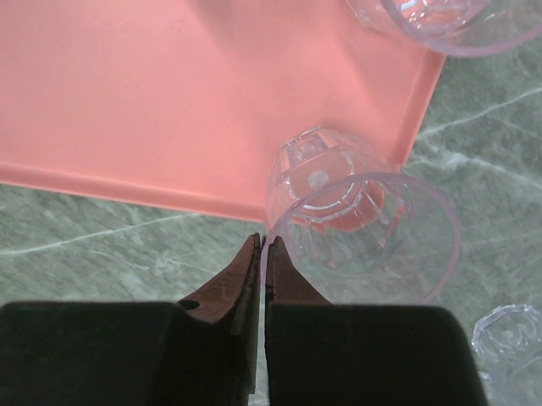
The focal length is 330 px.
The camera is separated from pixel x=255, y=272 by 3.9 in.
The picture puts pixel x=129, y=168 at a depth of 8.8 in.
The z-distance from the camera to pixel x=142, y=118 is 8.3 in.
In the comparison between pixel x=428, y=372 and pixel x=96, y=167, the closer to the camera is pixel x=428, y=372.
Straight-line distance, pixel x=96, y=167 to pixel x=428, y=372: 9.4 in.
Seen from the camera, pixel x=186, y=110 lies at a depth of 8.2 in.
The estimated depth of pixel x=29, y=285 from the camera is 10.6 in.
